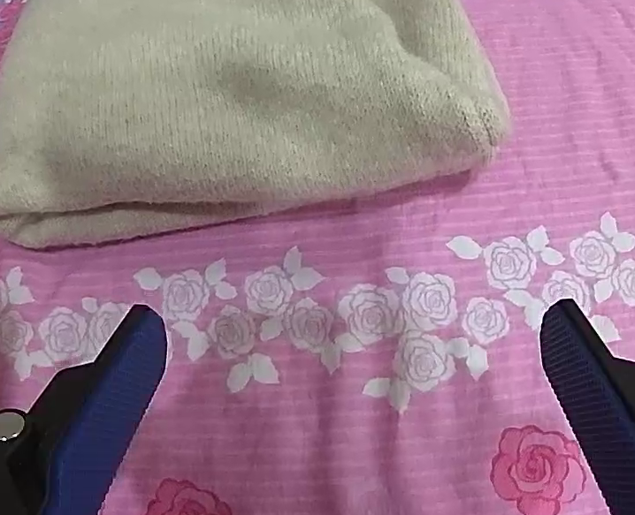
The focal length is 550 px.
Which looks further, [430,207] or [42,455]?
[430,207]

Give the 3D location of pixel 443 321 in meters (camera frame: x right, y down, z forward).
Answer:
(0.053, 0.028, 0.228)

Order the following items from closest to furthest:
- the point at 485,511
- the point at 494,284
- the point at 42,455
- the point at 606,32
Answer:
the point at 42,455, the point at 485,511, the point at 494,284, the point at 606,32

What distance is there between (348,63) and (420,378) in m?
0.128

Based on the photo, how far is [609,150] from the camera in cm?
25.2

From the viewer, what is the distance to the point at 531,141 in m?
0.261

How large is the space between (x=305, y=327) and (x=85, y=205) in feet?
0.375

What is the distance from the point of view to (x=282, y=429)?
218mm

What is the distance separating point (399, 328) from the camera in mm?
229

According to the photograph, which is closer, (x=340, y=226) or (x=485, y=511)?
(x=485, y=511)

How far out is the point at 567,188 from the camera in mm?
246

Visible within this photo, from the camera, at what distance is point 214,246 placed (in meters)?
0.260

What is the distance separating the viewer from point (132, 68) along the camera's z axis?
22.7 cm

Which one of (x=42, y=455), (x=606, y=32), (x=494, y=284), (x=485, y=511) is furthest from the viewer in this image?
(x=606, y=32)

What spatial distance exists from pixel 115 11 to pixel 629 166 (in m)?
0.275

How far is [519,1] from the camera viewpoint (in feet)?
1.016

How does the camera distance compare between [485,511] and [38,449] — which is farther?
[485,511]

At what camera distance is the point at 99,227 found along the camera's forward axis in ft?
0.831

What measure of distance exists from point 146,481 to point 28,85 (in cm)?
18.7

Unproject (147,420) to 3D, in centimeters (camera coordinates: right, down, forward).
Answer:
(-7.4, 7.3, 22.6)

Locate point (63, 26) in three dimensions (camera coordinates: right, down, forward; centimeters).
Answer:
(-13.5, -11.5, 24.8)

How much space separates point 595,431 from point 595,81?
0.249 meters

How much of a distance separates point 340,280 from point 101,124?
0.406ft
